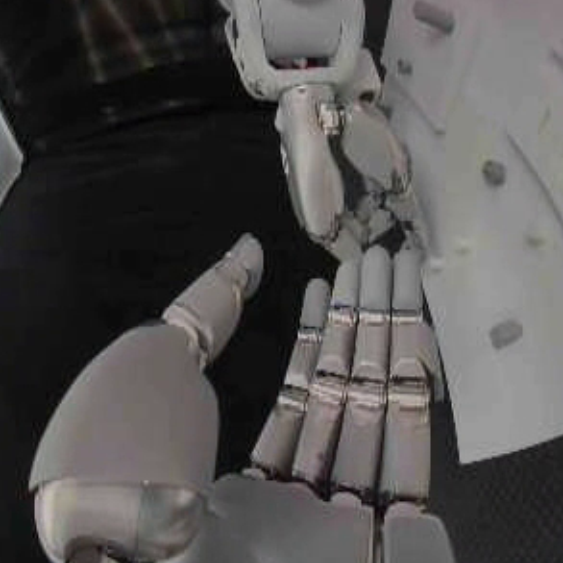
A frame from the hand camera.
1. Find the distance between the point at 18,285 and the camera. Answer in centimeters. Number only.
67.3
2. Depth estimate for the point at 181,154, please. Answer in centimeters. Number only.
108.7
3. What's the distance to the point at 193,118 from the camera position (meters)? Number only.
1.267
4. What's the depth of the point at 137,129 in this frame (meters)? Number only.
1.211
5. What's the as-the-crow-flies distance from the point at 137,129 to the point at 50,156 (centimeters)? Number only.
59.6
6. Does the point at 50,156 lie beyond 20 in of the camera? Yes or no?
Yes.
